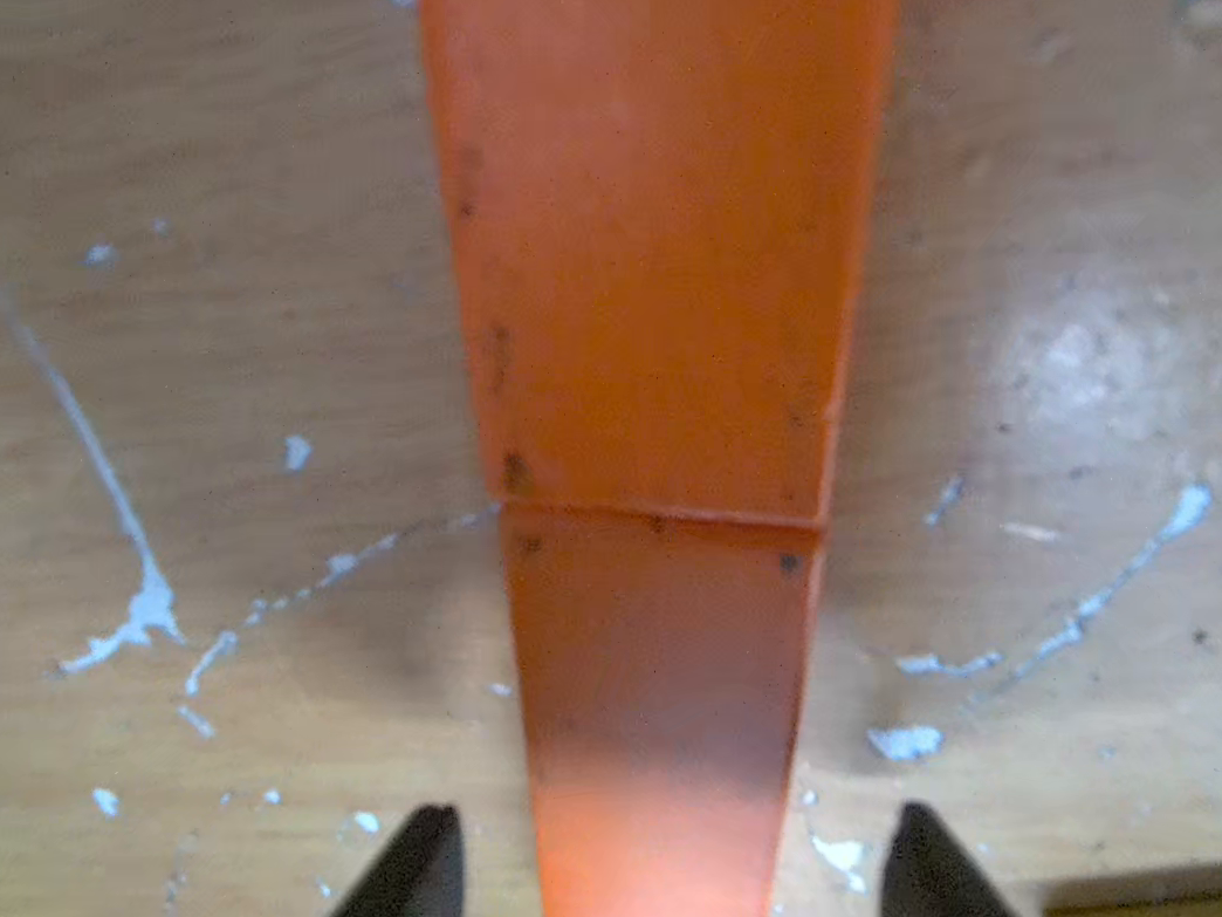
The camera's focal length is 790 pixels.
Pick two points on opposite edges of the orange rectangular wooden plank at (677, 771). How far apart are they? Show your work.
Actual size ≈ 3.0 cm
Edge pixels: (529, 760), (787, 780)
Size in the image = √((787 - 529)² + (780 - 760)²) = 259 px
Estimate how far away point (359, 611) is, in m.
0.097
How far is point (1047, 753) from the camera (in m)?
0.098
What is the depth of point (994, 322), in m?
0.069
